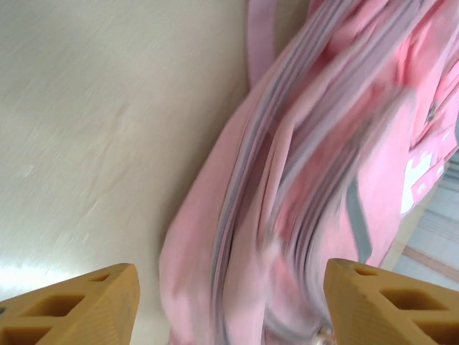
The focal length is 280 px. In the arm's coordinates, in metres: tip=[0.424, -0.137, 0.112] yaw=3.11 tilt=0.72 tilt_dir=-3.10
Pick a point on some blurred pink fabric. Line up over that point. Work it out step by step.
Blurred pink fabric: at (308, 179)
Going straight down, the gripper lands at: (121, 182)
Error right in the image ≈ 0.081 m
Error up in the image ≈ 0.001 m
Image right, in the arm's axes = (cos(yaw), sin(yaw)) = (cos(3.11), sin(3.11)) = (-1.000, 0.032)
Image up, in the arm's axes = (-sin(yaw), cos(yaw)) = (-0.032, -1.000)
Move = error right * image right + error up * image up = 0.081 * (-1.000, 0.032) + 0.001 * (-0.032, -1.000) = (-0.081, 0.002) m
New position = tip + move = (0.424, -0.137) + (-0.081, 0.002) = (0.343, -0.135) m
Length of the move = sqrt((-0.081)^2 + 0.002^2) = 0.081 m
Already lined up (within 0.02 m)? 0.081 >= 0.02, so no
